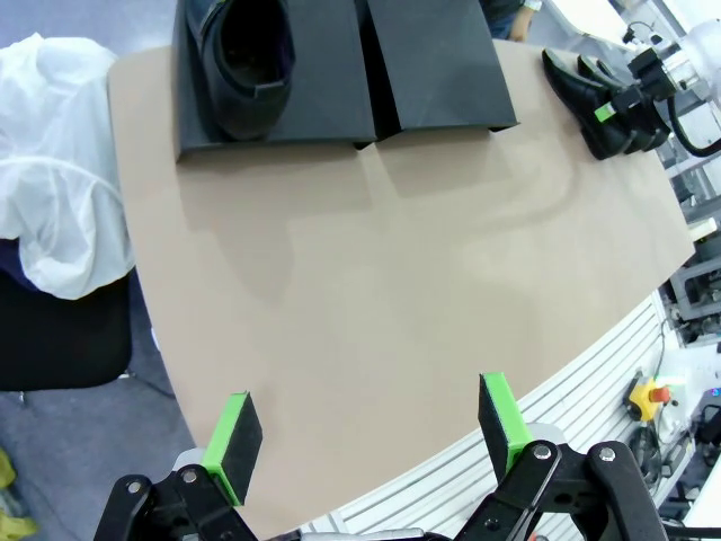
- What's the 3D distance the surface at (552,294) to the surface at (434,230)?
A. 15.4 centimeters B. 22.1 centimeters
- B.
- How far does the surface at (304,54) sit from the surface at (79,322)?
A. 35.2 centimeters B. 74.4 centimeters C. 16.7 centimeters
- B.
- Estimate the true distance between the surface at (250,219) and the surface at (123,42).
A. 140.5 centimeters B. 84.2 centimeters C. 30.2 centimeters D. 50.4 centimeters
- A.
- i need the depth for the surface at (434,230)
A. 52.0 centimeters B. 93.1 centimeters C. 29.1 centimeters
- A.
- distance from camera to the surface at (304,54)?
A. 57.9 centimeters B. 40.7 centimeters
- B.
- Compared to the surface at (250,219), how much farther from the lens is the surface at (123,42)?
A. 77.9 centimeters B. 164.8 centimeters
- A.
